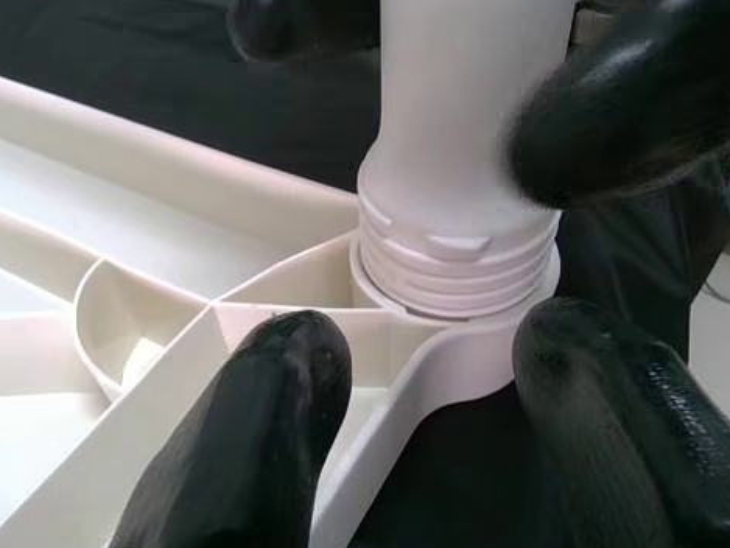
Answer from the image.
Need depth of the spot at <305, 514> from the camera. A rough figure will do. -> 71 millimetres
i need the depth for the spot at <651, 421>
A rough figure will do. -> 64 millimetres
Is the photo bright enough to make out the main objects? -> Yes, the light is bright enough to make out the main objects clearly.
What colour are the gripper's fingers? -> The gripper's fingers are black.
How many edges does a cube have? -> A cube has 12 edges.
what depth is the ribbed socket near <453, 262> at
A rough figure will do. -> 154 millimetres
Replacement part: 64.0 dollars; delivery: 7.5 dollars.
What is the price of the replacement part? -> The replacement part costs 64.0 dollars.
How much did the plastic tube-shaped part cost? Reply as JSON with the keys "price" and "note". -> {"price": null, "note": "The photo doesn't show what the part cost, so I can't tell."}
